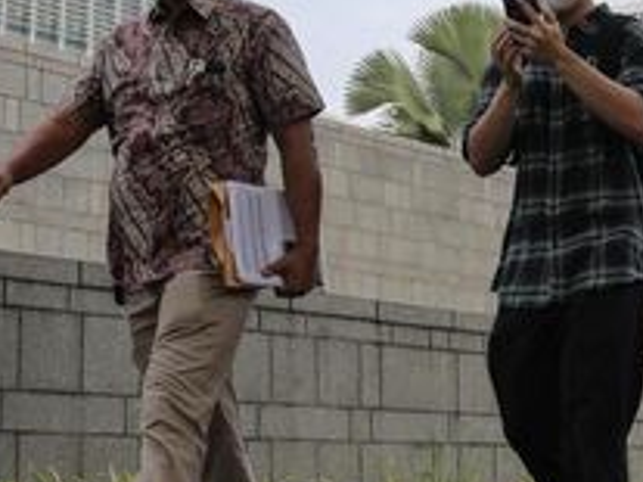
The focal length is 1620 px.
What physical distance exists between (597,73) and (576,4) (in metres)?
0.39

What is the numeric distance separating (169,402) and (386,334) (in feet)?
18.3

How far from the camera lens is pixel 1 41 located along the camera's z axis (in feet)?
33.0

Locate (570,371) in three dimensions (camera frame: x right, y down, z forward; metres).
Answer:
(0.63, 0.33, 4.09)

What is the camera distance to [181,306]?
428 centimetres

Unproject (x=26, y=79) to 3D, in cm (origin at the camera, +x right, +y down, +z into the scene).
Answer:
(-180, -100, 1027)

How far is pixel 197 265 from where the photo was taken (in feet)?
14.1

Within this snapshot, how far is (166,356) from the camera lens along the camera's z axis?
4261mm

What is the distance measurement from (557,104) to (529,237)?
368 millimetres

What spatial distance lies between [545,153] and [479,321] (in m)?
6.24

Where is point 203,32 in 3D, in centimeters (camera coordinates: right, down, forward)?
(-32, -57, 453)

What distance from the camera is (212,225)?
14.1 ft

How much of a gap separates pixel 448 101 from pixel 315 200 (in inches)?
762

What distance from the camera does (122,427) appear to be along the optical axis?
8026 millimetres

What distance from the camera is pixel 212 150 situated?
4449mm

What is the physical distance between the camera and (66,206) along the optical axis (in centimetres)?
1007

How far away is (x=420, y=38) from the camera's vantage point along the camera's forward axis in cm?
2404
